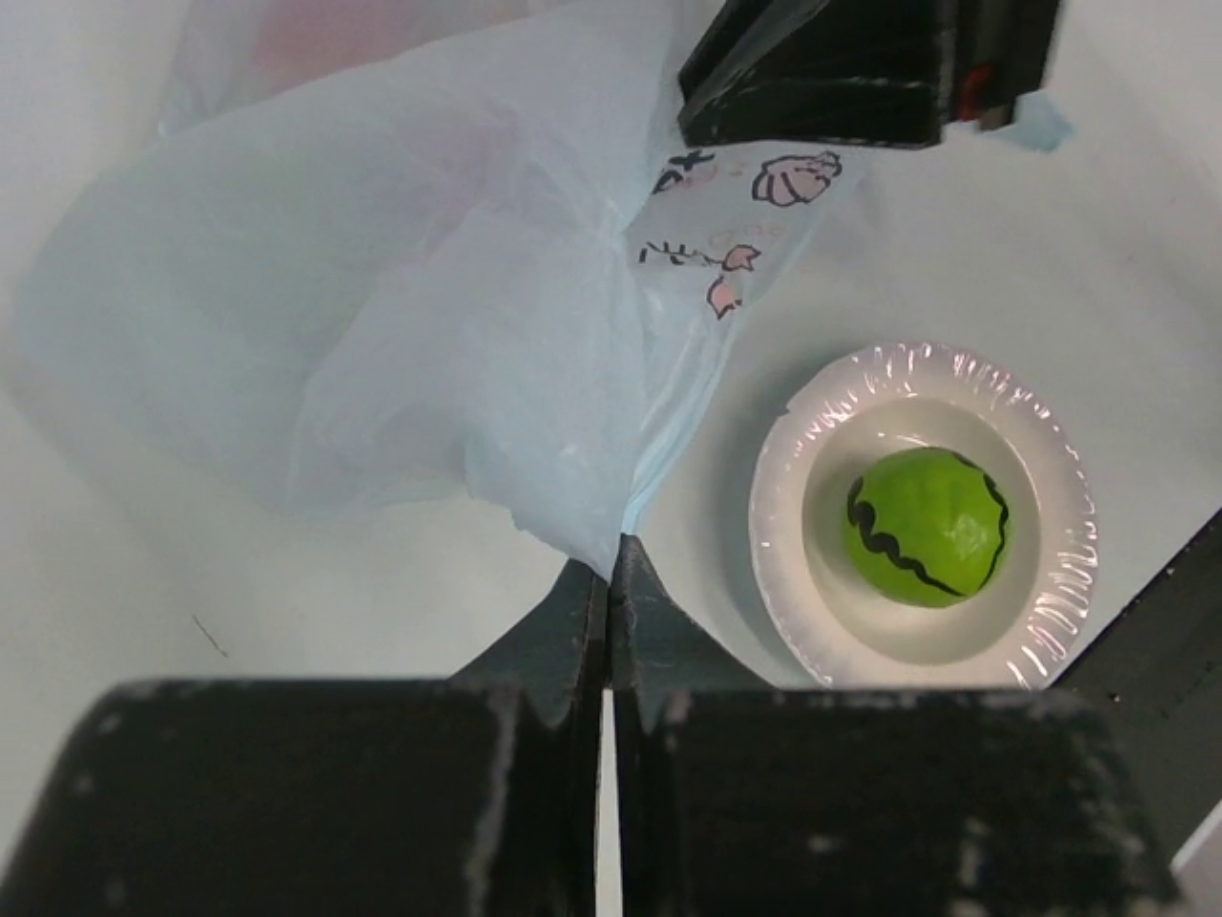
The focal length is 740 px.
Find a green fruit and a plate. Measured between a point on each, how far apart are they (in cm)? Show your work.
Green fruit: at (927, 520), depth ≈ 35.2 cm
Plate: at (888, 400), depth ≈ 41.9 cm
Offset in the image plane ≈ 6.2 cm
Depth offset = 41.9 - 35.2 = 6.7 cm
Distance = sqrt(offset in the image plane^2 + depth offset^2) = sqrt(6.2^2 + 6.7^2) = 9.1 cm
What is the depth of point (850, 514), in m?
0.38
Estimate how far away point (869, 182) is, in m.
0.47
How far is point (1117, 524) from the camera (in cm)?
46.5
